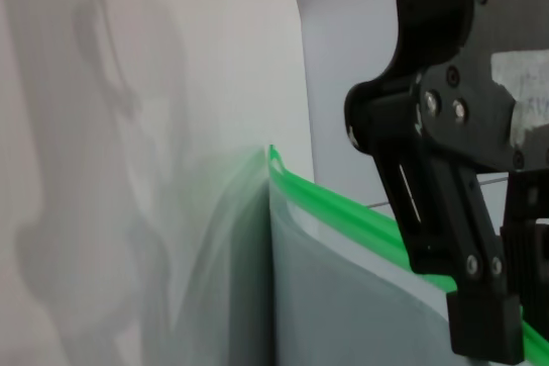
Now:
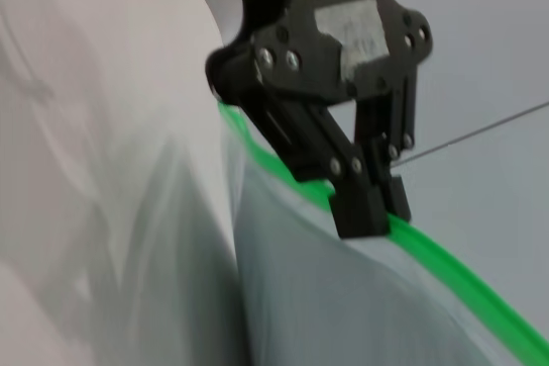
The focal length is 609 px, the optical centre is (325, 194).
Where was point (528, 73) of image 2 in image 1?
out of view
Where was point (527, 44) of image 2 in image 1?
out of view
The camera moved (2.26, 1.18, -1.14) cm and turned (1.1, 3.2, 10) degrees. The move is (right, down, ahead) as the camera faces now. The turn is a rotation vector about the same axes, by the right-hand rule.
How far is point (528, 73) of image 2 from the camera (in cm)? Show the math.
Same point in image 1: out of view, so can't triangulate
Depth by eye ≈ 55.8 cm
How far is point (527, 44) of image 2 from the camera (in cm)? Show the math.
Same point in image 1: out of view, so can't triangulate
Depth by eye ≈ 57.0 cm
